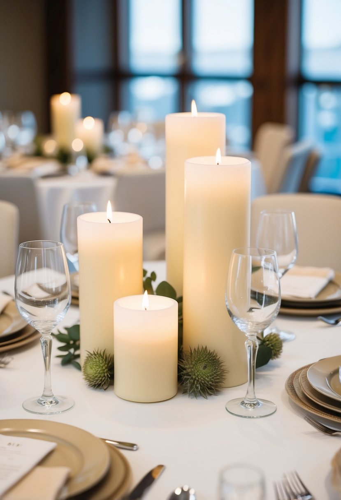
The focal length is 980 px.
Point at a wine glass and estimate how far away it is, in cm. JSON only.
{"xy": [43, 307], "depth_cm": 114.2}
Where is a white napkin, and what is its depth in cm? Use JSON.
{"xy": [305, 281], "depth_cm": 157.3}
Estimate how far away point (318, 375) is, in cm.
119.1
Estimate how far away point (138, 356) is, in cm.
115.8
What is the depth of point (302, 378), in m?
1.201
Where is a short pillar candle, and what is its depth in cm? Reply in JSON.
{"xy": [145, 348], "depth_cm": 115.6}
